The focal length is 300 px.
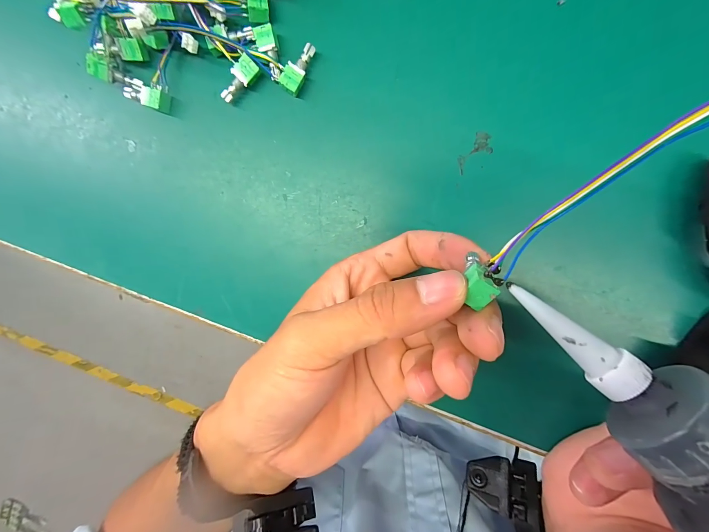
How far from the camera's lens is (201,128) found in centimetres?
19.5

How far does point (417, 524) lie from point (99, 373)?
1.284m

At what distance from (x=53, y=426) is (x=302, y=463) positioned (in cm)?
213.4

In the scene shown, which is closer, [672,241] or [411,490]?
[672,241]

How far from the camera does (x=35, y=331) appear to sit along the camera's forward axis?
44.52 inches

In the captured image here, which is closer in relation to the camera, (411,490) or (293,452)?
(293,452)

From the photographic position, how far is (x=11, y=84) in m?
0.441

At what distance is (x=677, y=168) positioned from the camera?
0.163m

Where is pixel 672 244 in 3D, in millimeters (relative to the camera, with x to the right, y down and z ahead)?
(173, -12, 163)

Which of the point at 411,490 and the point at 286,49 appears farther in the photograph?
the point at 411,490

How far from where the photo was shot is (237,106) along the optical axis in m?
0.192

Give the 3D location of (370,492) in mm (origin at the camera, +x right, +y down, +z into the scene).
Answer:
(13, 181, 239)

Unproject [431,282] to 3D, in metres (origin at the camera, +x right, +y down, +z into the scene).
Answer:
(0.028, 0.006, 0.109)

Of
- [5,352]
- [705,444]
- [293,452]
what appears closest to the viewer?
[705,444]

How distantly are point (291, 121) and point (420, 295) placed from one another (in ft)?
0.473

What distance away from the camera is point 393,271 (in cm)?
15.9

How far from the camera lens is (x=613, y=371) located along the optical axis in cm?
8.5

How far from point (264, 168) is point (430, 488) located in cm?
27.3

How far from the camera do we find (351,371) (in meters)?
0.155

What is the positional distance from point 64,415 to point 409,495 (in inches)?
76.36

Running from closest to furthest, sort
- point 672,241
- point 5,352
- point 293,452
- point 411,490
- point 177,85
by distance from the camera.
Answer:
point 293,452 < point 672,241 < point 177,85 < point 411,490 < point 5,352

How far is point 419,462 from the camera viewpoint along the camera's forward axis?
25.5 cm

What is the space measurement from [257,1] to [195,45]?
4.5cm
